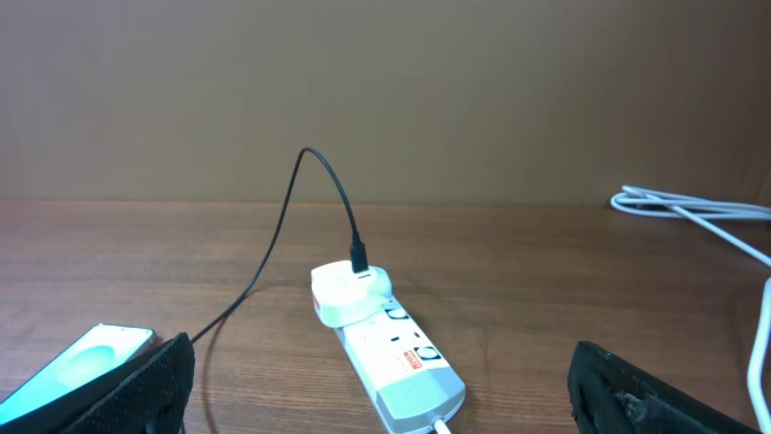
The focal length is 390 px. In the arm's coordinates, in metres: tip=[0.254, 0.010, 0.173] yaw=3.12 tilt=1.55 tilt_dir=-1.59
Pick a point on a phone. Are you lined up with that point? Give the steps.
Phone: at (111, 344)
Going straight down, the gripper lands: below the picture
Gap right in the picture ≈ -0.248 m
Gap up in the picture ≈ 0.195 m
Picture right, in the arm's axes = (cos(yaw), sin(yaw)) = (cos(3.12), sin(3.12)) = (-1.000, 0.022)
Picture up, in the arm's axes = (-sin(yaw), cos(yaw)) = (-0.022, -1.000)
Move = gap right · picture right + gap up · picture up = -0.248 · (-1.000, 0.022) + 0.195 · (-0.022, -1.000) = (0.244, -0.200) m
Target = tip + move = (0.254, 0.010) + (0.244, -0.200) = (0.498, -0.190) m
Distance to move = √(0.244² + (-0.200)²) = 0.315 m
Lined up (within 0.02 m)? 0.315 ≥ 0.02, so no
